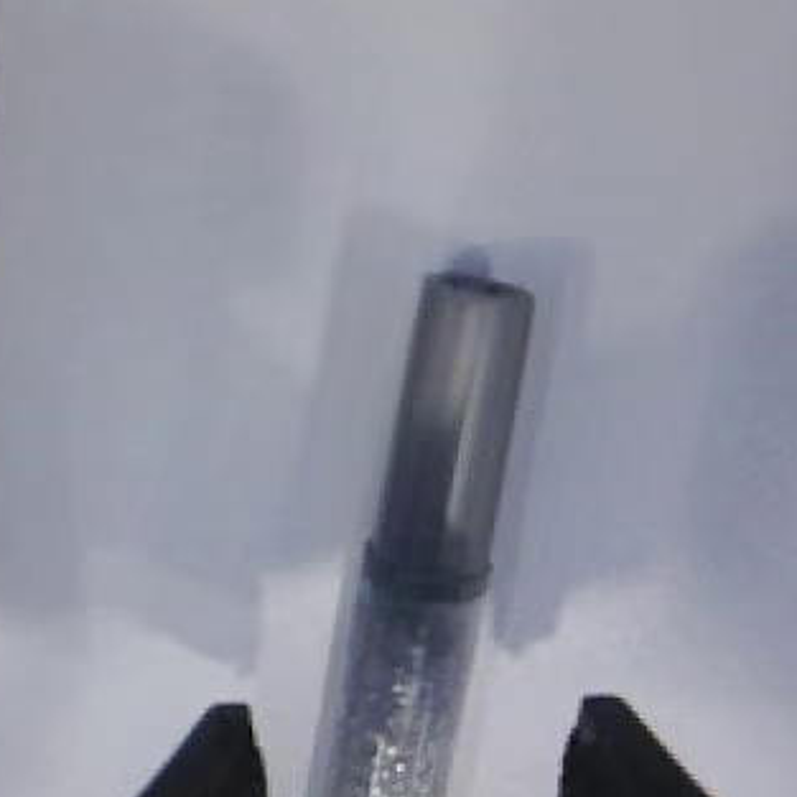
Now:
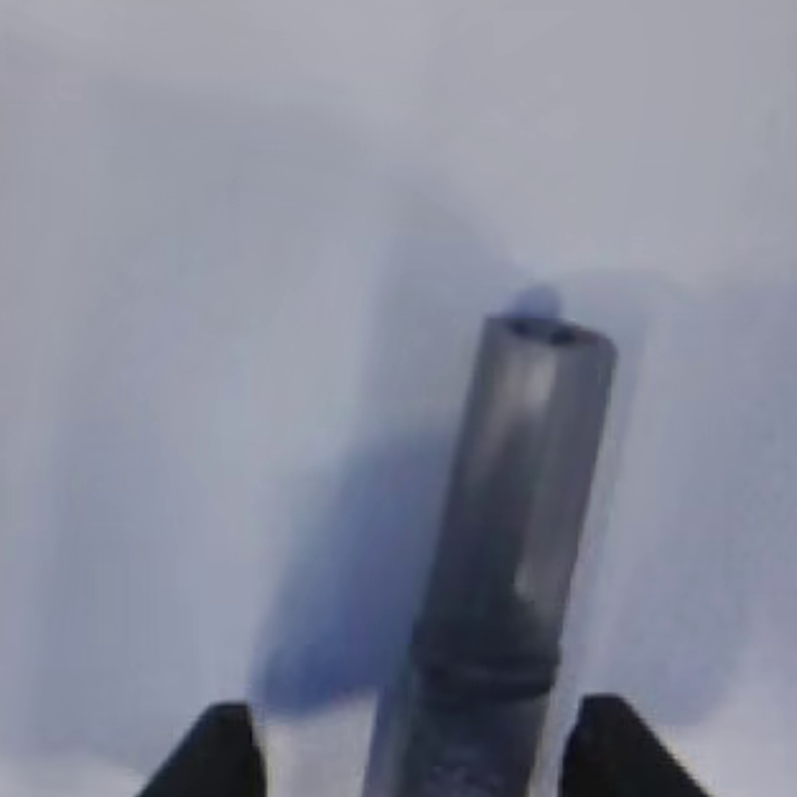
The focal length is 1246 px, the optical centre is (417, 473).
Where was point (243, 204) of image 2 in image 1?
[219, 176]
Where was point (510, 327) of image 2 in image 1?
[446, 282]
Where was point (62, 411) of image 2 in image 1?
[62, 355]
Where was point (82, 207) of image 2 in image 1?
[81, 178]
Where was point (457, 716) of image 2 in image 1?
[402, 617]
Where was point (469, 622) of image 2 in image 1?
[412, 536]
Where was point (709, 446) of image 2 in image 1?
[619, 389]
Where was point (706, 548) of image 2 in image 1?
[619, 478]
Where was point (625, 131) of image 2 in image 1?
[543, 116]
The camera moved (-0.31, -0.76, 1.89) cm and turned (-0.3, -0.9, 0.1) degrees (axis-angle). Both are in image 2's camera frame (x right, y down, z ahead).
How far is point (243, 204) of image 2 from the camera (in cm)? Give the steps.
In image 1: (219, 176)
Lens distortion: small
Corrected for the turn = (219, 176) rotated by (0.3, 0.9, -0.1) degrees = (238, 170)
Parallax in y = 170 − 204 = -34 px
Pixels from centre = 170 − 473 = -303 px
Depth = (focal length × move down − pixels from centre × move ahead) / parallax = (1246 × (-0.76) − (-303) × 1.89) / (-34) = (-946.96 − (-572.67)) / (-34) = -374.29 / (-34) = 11.0 cm
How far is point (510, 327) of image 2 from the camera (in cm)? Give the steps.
In image 1: (446, 282)
Lens distortion: small
Corrected for the turn = (446, 282) rotated by (0.3, 0.9, -0.1) degrees = (465, 275)
Parallax in y = 275 − 327 = -52 px
Pixels from centre = 275 − 473 = -198 px
Depth = (focal length × move down − pixels from centre × move ahead) / parallax = (1246 × (-0.76) − (-198) × 1.89) / (-52) = (-946.96 − (-374.22)) / (-52) = -572.74 / (-52) = 11.0 cm
